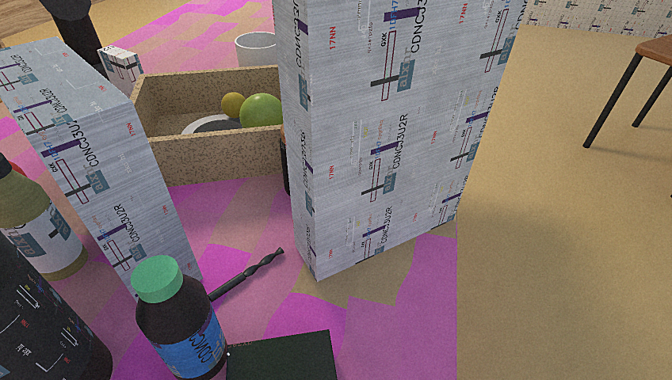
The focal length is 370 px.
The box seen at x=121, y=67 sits 61.3 centimetres from the camera.
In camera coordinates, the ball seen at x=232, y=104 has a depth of 55.6 centimetres.
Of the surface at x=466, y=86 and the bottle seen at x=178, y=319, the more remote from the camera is the surface at x=466, y=86.
